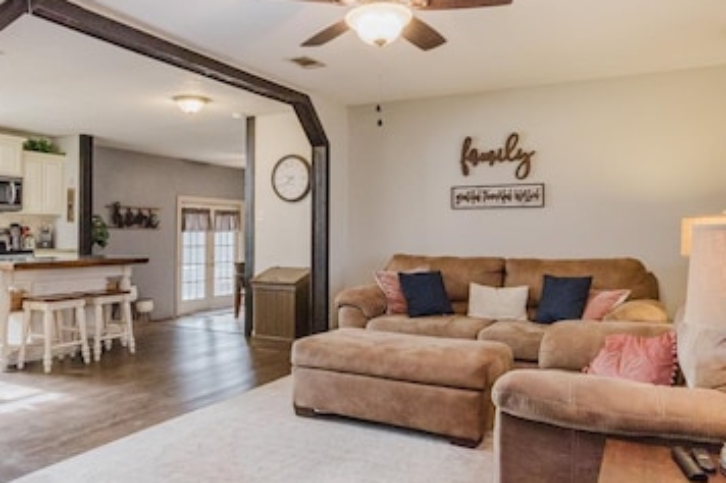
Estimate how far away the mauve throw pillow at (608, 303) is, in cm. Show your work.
Opposite edges: (584, 319), (625, 289)
Actual size ≈ 39.4 cm
Apparent size = √((625 − 584)² + (319 − 289)²) = 51 px
Focal length ≈ 600 px
Distance from the camera = focal length × actual size / apparent size = 600 × 39.4 / 51 = 463.5 cm
